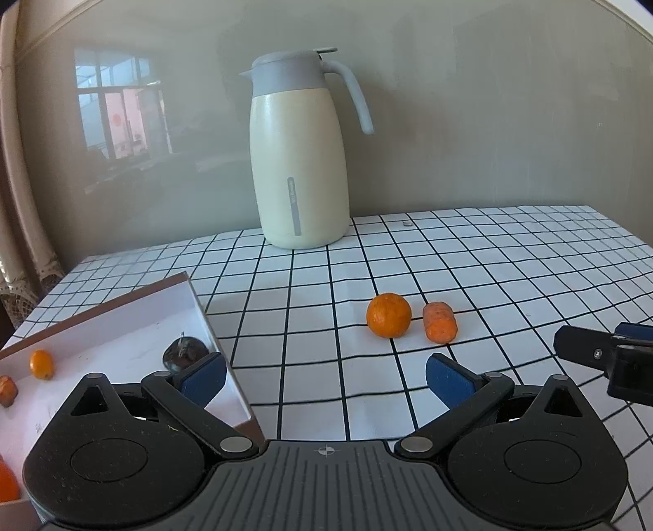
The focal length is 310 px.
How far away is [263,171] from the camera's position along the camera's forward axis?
376mm

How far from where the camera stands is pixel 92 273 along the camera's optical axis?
1.430ft

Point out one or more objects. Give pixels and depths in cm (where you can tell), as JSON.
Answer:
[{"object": "curtain", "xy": [22, 285]}, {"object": "cream thermos jug", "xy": [299, 160], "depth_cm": 36.2}, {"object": "small kumquat", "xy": [41, 363]}, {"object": "brown-rimmed white box", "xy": [121, 322], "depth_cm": 27.4}, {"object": "dark plum", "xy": [184, 353], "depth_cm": 22.3}, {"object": "tangerine", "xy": [388, 315], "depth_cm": 24.4}]

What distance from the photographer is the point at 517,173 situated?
491 millimetres

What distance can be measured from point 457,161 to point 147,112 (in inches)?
21.43

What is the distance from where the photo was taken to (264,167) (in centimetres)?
37.3

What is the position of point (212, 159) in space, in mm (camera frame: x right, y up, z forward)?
(-189, 178, 467)

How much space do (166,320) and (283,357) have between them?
0.145m

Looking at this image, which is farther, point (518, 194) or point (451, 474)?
point (518, 194)

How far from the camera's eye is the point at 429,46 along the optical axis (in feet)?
1.285

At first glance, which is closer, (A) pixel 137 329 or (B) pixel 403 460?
(B) pixel 403 460

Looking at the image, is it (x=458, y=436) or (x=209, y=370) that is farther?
(x=209, y=370)

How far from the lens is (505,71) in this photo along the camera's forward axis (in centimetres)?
40.3

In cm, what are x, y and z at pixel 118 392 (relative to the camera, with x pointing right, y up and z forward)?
(-6.8, -4.0, 7.7)

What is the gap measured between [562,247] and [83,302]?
2.359ft

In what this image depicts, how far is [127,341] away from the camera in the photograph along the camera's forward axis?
0.269 metres

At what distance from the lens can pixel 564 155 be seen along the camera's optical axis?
1.539 feet

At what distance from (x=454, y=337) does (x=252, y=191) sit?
1.287ft
